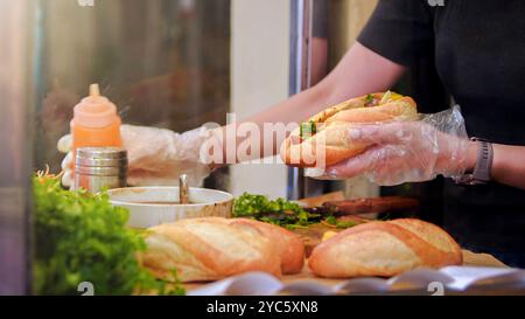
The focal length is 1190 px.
Between the banh mi sandwich @ column 337, row 125 and the white bowl @ column 169, row 210, the one that would be longer end to end is the banh mi sandwich.
The distance between the lens and the white bowl @ column 169, row 210 is 5 ft.
